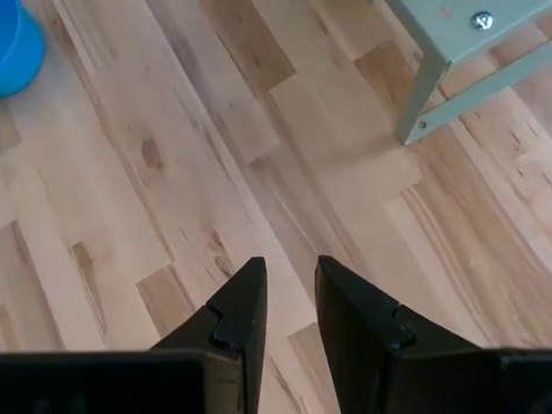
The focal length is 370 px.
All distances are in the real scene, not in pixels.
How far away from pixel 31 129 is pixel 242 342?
413 mm

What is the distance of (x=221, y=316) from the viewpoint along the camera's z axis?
0.223ft

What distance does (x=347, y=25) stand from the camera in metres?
0.334

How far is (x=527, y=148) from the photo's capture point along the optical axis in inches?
11.66

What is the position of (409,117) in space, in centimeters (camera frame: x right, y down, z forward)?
(9.3, -6.2, 26.3)

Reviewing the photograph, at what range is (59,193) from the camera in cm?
35.7

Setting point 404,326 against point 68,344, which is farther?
point 68,344

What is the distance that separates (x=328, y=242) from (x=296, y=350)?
0.091m

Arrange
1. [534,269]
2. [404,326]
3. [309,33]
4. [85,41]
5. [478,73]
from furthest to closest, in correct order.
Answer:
1. [85,41]
2. [309,33]
3. [478,73]
4. [534,269]
5. [404,326]

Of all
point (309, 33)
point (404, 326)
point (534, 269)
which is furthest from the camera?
point (309, 33)

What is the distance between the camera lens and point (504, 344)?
28.0 centimetres

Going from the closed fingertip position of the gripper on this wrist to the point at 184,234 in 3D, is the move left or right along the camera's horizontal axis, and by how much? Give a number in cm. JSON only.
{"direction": "left", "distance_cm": 8.8}

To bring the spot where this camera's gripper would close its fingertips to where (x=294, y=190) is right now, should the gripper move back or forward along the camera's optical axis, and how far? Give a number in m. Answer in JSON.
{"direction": "forward", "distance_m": 0.211}

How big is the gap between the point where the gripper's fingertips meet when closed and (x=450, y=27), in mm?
148

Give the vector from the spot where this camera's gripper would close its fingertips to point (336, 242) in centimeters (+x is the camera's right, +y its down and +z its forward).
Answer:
(4.4, 1.0, 20.0)

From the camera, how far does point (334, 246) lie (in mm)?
309

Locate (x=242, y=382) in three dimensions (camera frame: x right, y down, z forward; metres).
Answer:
(-0.005, 0.027, 0.057)

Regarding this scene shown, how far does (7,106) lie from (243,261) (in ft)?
1.013

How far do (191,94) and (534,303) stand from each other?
0.330 metres

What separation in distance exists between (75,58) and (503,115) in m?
0.405

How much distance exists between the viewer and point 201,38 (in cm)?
35.6

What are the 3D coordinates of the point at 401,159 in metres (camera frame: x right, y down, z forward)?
(0.103, -0.039, 0.310)

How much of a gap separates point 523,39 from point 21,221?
1.583 ft

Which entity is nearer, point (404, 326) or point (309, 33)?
point (404, 326)

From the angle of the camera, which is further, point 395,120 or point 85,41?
point 85,41

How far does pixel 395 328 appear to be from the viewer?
65 millimetres

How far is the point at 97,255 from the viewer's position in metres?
0.341
